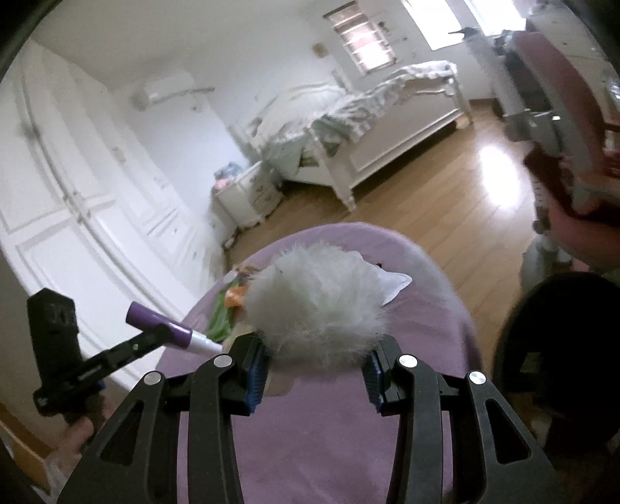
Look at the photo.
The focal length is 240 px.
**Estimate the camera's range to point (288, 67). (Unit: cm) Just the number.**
281.7

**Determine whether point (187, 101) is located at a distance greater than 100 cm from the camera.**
Yep.

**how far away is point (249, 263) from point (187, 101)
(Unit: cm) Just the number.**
319.2

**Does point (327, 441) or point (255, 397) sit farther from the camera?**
point (327, 441)

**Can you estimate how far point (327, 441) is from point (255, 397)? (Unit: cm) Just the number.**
15.7

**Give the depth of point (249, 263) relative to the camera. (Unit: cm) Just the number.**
55.6

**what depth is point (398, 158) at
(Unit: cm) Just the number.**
203.9

